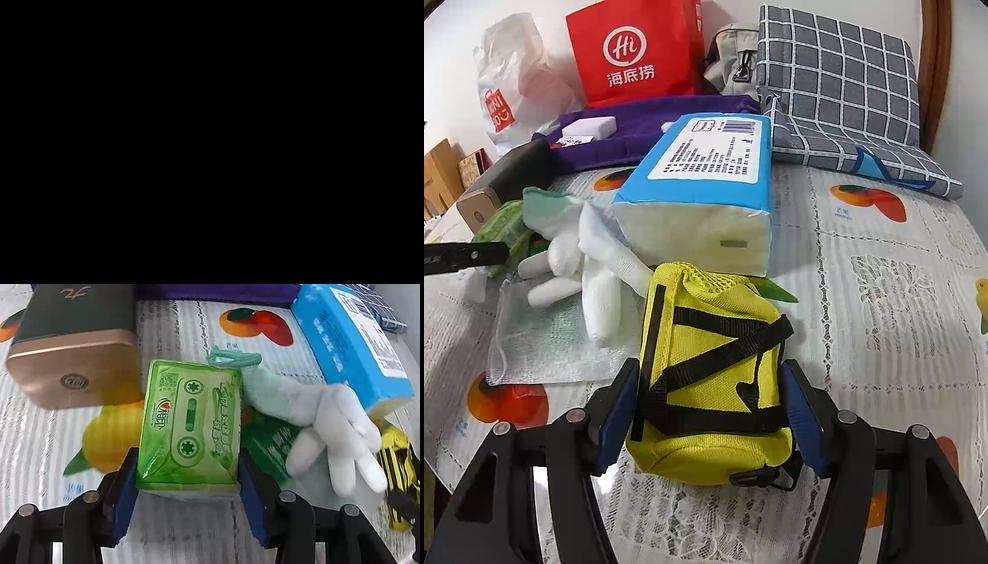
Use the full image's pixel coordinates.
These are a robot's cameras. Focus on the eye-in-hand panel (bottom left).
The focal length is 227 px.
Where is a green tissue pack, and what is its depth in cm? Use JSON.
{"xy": [191, 425], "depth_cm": 10.3}
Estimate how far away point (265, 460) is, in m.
0.14
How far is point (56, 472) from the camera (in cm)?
12.3
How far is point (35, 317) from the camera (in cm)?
10.6
